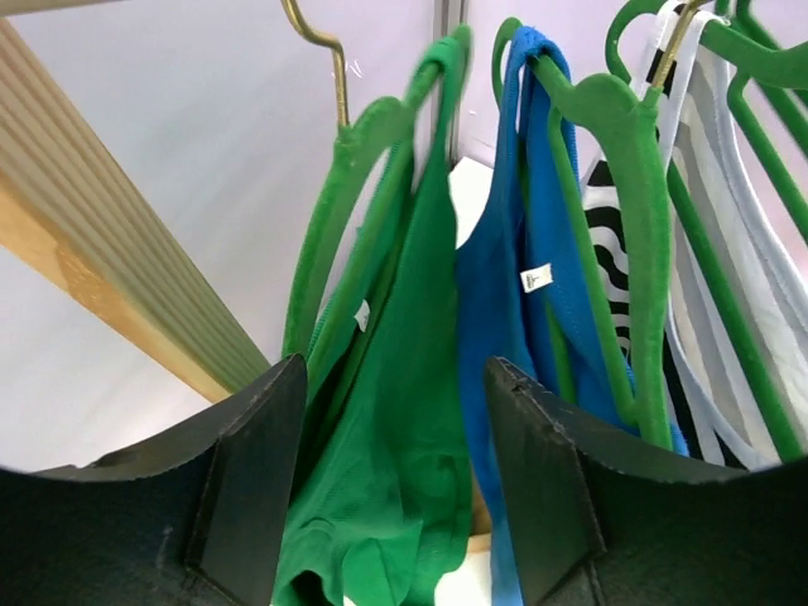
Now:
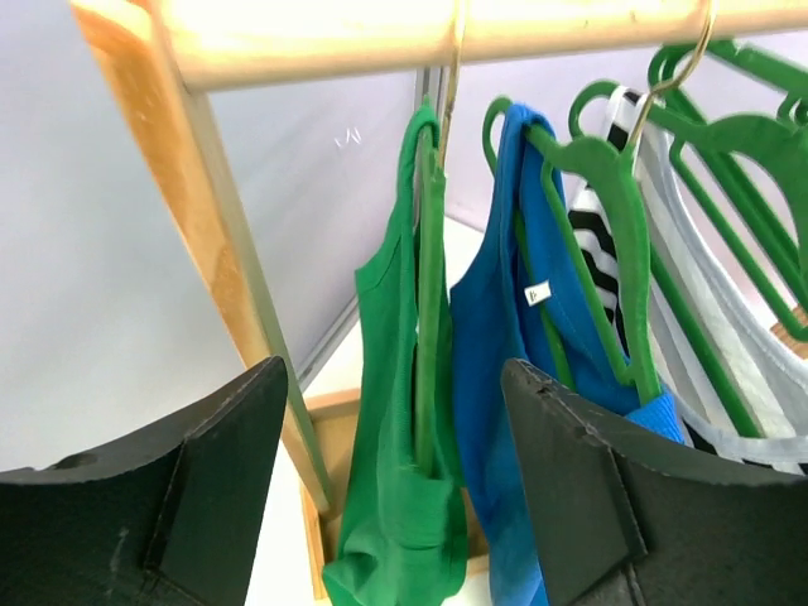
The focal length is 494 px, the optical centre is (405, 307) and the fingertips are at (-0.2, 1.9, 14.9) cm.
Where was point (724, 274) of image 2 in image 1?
[785, 257]
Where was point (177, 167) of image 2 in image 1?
out of view
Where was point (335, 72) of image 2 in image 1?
out of view
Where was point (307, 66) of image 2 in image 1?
out of view
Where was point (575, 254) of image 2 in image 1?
[580, 234]
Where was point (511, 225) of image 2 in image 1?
[516, 186]
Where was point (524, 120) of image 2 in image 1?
[530, 50]
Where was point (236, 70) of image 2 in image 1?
out of view
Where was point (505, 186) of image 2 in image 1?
[507, 137]
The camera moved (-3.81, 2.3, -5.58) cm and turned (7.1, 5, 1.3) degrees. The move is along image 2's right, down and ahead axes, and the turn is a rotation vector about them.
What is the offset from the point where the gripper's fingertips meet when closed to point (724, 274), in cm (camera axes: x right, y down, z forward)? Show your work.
Same point in image 1: (785, 257)
Lens distortion: small
Corrected for the turn = (785, 257) rotated by (-7.1, -5, -1.3) degrees = (718, 312)
Disparity in y = 312 − 274 = 38 px
Pixels from centre = 312 − 307 = 5 px
Depth = (focal length × move down − pixels from centre × move ahead) / disparity = (494 × 2.3 − 5 × (-5.58)) / 38 = (1136.2 − (-27.9)) / 38 = 1164.1 / 38 = 30.6 cm
Right of the camera ≈ 20.0 cm
Down from the camera ≈ -2.1 cm
Offset = (right, down, depth) − fingertips = (20.0, -2.1, 30.6) − (-0.2, 1.9, 14.9) = (20.2, -4.0, 15.7) cm
If I closed now, would that point be between the fingertips? no
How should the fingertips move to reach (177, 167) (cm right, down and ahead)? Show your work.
Same point in image 1: out of view, so can't triangulate
Depth ≈ 14.7 cm
Right of the camera = (x − centre x) × depth / focal length = (177 − 405) × 14.7 / 494 = -6.8 cm
Down from the camera = (y − centre y) × depth / focal length = (167 − 307) × 14.7 / 494 = -4.2 cm
Offset = (right, down, depth) − fingertips = (-6.8, -4.2, 14.7) − (-0.2, 1.9, 14.9) = (-6.6, -6.1, -0.2) cm
If I closed now, would that point be between the fingertips? no
